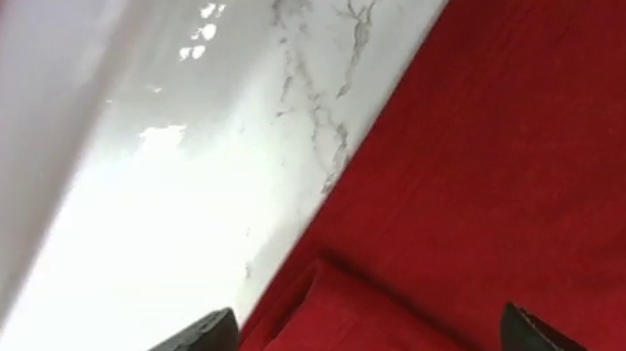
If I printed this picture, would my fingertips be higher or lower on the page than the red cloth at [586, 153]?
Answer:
Lower.
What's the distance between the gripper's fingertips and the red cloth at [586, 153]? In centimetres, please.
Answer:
9.3 cm.
